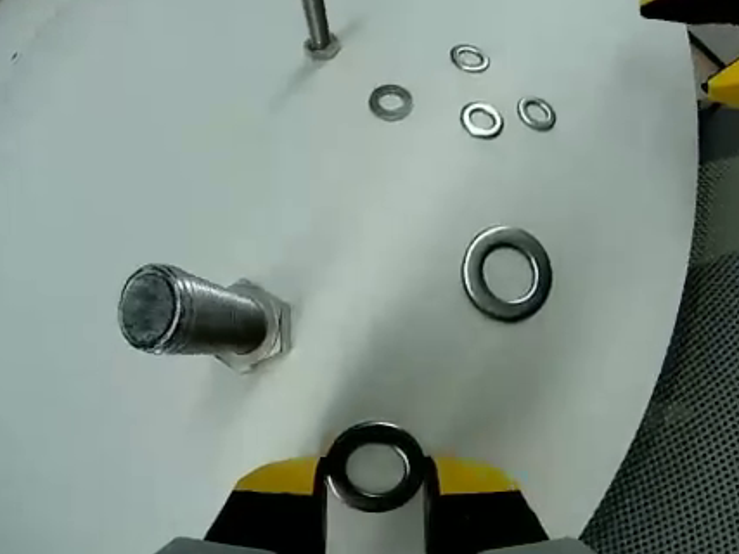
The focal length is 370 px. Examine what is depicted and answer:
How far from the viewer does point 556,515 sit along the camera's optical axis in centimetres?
11.4

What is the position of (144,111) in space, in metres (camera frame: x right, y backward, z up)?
(-0.119, -0.154, 0.090)

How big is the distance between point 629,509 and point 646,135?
7.64 inches

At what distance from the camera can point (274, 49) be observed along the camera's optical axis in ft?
0.518

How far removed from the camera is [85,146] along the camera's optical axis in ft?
0.499

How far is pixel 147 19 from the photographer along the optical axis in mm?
173

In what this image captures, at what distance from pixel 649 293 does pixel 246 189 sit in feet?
0.601

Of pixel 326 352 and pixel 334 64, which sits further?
pixel 334 64

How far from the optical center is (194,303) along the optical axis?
72mm

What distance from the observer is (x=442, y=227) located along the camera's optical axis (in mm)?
137

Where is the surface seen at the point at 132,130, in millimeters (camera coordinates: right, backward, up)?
(-124, -152, 79)

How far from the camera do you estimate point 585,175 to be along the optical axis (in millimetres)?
141

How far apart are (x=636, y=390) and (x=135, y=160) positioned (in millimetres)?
257

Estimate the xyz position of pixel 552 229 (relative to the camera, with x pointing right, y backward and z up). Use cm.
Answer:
(7.5, -13.7, 2.0)

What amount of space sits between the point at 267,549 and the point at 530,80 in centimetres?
21.0

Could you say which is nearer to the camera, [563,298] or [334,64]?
[563,298]

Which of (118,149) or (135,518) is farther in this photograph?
(118,149)

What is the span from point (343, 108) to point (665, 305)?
173mm

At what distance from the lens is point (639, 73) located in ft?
0.513

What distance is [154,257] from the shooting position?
0.452 feet

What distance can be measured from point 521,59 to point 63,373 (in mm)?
281
